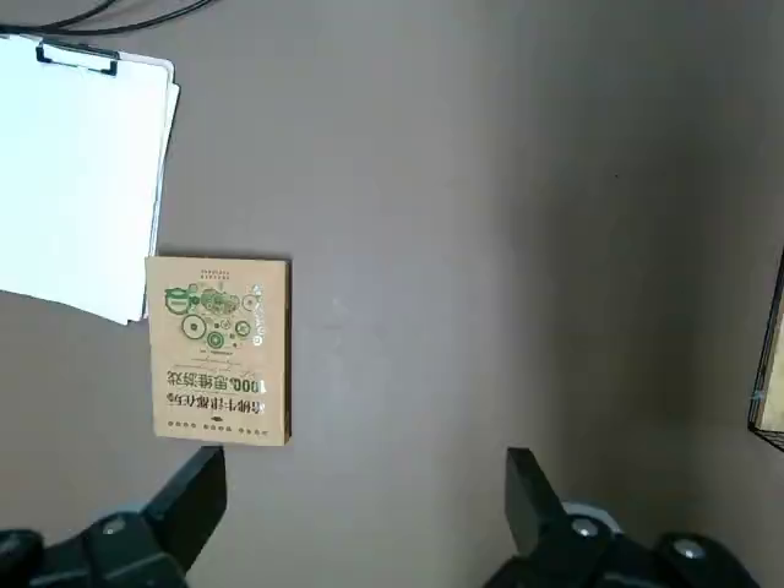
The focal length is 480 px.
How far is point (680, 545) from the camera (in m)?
0.089
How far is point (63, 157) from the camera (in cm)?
56.9
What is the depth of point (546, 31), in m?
0.502
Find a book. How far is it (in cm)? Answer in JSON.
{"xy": [218, 311], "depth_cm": 56.3}
